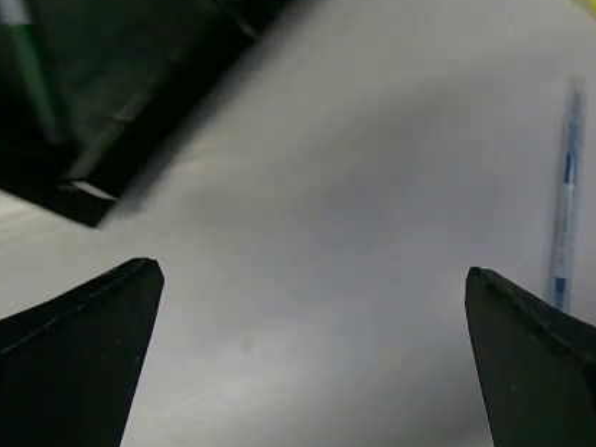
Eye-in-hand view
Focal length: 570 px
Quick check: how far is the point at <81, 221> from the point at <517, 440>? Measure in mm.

About 186 mm.

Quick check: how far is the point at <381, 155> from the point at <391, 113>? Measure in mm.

About 21 mm.

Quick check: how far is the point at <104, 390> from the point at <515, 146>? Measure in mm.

About 232 mm.

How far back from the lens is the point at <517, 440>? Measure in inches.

Roughly 4 in.

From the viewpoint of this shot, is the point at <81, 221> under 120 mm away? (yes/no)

No

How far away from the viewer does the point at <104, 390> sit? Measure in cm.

Somewhere near 12 cm.

